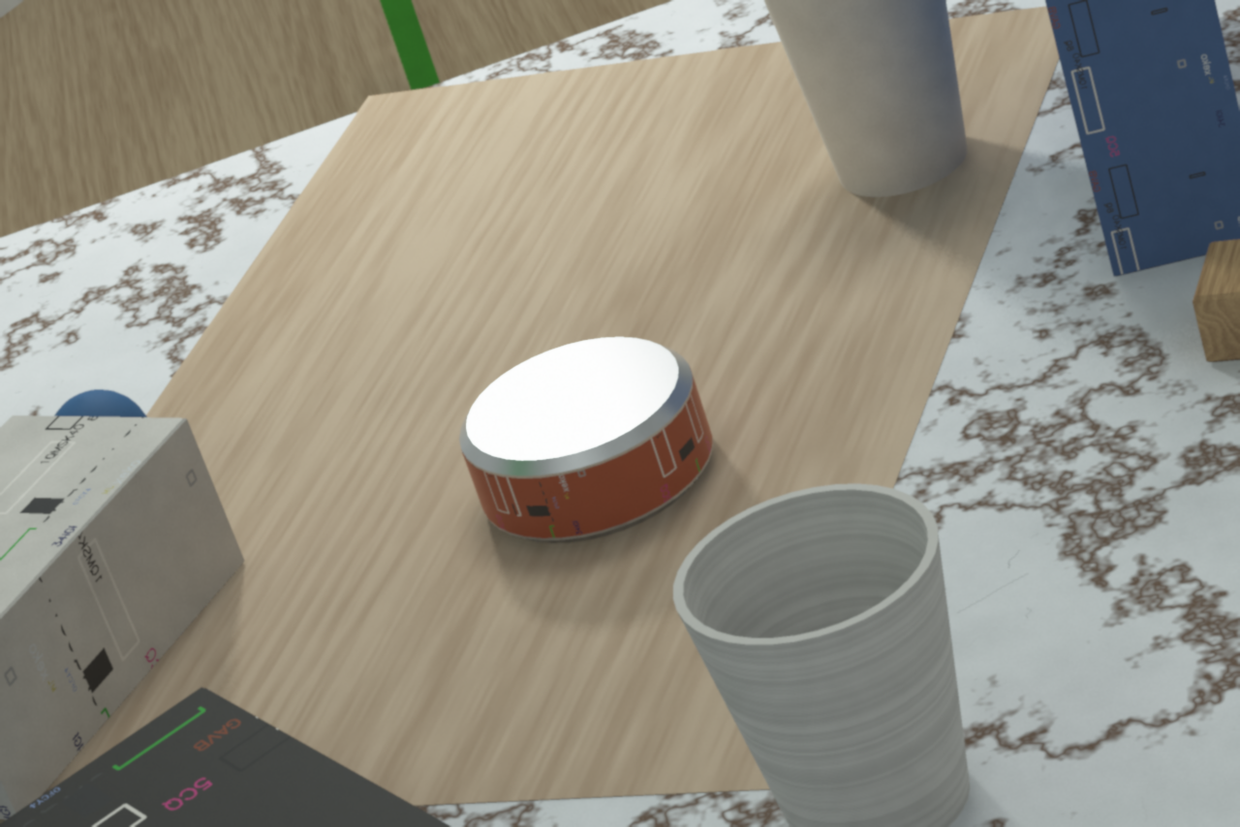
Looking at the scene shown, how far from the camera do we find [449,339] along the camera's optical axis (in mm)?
1376

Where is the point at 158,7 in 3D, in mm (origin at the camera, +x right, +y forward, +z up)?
(-543, 4167, 478)

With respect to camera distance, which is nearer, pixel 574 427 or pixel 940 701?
pixel 940 701

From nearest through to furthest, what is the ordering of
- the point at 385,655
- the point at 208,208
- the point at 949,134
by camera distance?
the point at 385,655 → the point at 949,134 → the point at 208,208

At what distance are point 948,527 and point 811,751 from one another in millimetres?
182

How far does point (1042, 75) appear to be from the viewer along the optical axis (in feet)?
4.674

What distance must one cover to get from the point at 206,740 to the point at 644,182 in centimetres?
39.9

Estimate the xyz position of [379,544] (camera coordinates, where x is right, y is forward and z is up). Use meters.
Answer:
(-0.085, 1.258, -0.047)

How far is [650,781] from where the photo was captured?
1.089 metres

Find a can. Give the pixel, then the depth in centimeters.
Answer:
(586, 440), 120.7 centimeters

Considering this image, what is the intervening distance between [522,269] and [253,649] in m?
0.249

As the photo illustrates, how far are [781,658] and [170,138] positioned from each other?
2915mm

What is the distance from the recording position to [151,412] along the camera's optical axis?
1.396 meters

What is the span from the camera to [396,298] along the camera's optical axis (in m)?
1.419

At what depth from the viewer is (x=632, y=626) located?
1166mm

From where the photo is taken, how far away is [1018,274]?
129.3cm

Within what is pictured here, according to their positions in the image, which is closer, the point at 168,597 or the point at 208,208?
the point at 168,597

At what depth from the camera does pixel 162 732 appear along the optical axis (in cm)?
114.0
